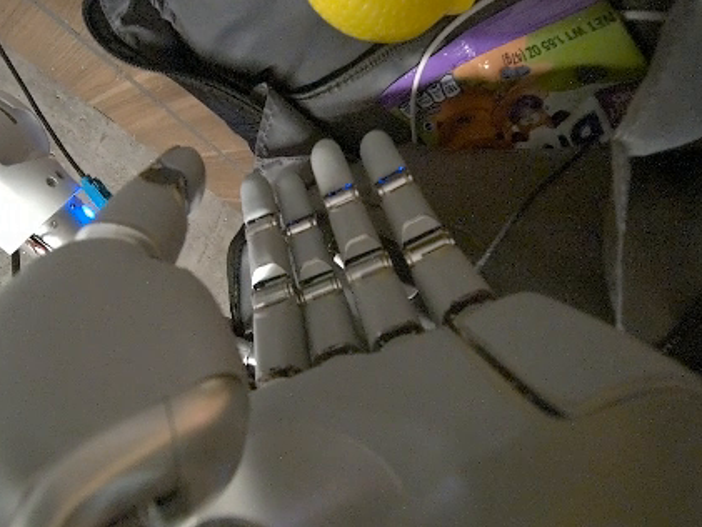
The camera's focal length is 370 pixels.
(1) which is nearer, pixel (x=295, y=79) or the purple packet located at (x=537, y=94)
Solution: the purple packet located at (x=537, y=94)
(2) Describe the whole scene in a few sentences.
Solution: A pale robotic hand reaches over what looks like an open dark grey bag. A colourful snack packet and a bright yellow fruit that looks like a lemon are near the top of the view. On the left, a wood-coloured surface and part of a white device with a glowing blue light can be seen.
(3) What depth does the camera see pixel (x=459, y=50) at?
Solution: approximately 246 millimeters
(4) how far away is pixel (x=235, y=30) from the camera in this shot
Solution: approximately 256 millimeters
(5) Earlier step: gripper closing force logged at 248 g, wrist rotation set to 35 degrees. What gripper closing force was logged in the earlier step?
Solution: The logged gripper closing force was 248 g.
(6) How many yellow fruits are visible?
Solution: One
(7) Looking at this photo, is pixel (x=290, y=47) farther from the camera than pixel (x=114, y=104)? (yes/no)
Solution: no
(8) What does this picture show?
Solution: It shows a grey robotic hand held open over a dark bag, with a colourful snack packet and a yellow fruit close by.
